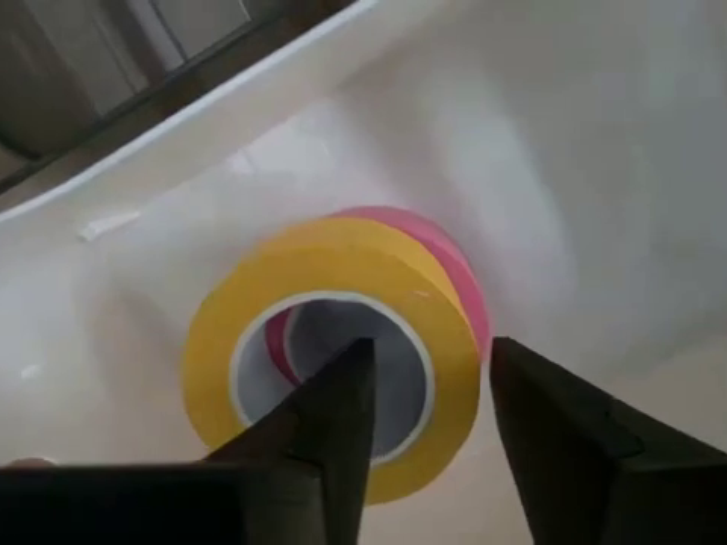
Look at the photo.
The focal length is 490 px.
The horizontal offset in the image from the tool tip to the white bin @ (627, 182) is 5 cm to the right.
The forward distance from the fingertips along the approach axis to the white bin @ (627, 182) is 4 cm.
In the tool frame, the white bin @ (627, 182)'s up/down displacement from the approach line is 3 cm up.
